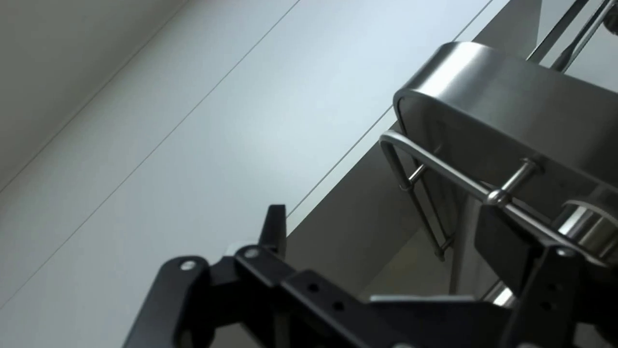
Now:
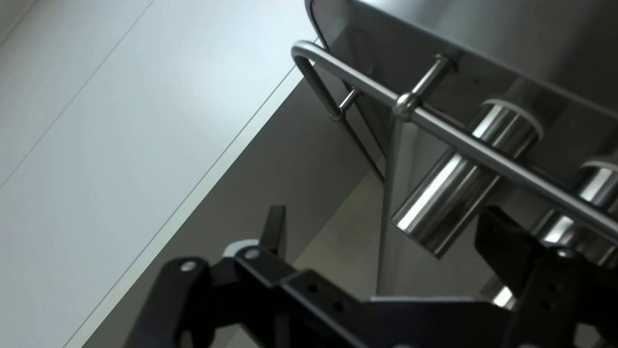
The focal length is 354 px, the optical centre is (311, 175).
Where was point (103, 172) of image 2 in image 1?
[179, 218]
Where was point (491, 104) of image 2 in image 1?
[575, 205]
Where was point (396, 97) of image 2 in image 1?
[486, 192]
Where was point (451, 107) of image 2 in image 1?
[529, 197]
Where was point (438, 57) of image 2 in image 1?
[526, 160]
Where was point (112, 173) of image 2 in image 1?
[188, 220]
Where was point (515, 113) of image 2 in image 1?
[600, 215]
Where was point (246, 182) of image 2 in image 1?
[310, 238]
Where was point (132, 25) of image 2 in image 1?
[214, 88]
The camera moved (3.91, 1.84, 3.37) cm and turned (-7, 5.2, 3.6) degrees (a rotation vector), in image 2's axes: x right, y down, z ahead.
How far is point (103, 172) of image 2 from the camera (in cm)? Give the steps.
Match in image 1: (179, 218)
Lens distortion: small
With the camera's turn undone = (179, 218) rotated by (7, -5.2, -3.6) degrees = (144, 185)
Disparity in x = 144 − 103 = 41 px
Pixels from centre = 144 − 311 = -167 px
Depth = (focal length × move right − pixels from centre × move ahead) / disparity = (354 × 3.91 − (-167) × 3.37) / 41 = (1384.14 − (-562.79)) / 41 = 1946.93 / 41 = 47.5 cm
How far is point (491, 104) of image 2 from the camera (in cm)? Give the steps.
Match in image 1: (575, 205)
Lens distortion: small
With the camera's turn undone = (575, 205) rotated by (7, -5.2, -3.6) degrees = (528, 147)
Disparity in y = 147 − 104 = 43 px
Pixels from centre = 147 − 175 = -28 px
Depth = (focal length × move down − pixels from centre × move ahead) / disparity = (354 × 1.84 − (-28) × 3.37) / 43 = (651.36 − (-94.36)) / 43 = 745.72 / 43 = 17.3 cm
